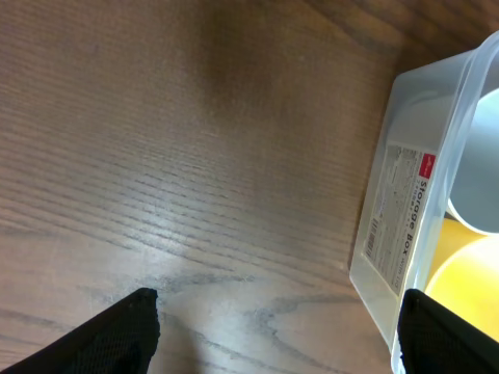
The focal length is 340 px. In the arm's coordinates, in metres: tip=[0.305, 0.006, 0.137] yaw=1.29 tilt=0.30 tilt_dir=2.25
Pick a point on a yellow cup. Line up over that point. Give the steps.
Yellow cup: pixel (487, 271)
Where the gripper would land: (236, 190)
Error right in the picture: about 0.144 m
Error up in the picture: about -0.037 m
Picture right, in the arm's axes = (cos(yaw), sin(yaw)) = (cos(1.29), sin(1.29)) = (0.277, 0.961)
Picture up, in the arm's axes = (-sin(yaw), cos(yaw)) = (-0.961, 0.277)
Move = error right * picture right + error up * picture up = 0.144 * (0.277, 0.961) + (-0.037) * (-0.961, 0.277) = (0.075, 0.128) m
Goal = tip + move = (0.305, 0.006) + (0.075, 0.128) = (0.380, 0.134) m
Length of the move = sqrt(0.075^2 + 0.128^2) = 0.148 m
Lined up before moving (within 0.02 m)? 0.148 >= 0.02, so no
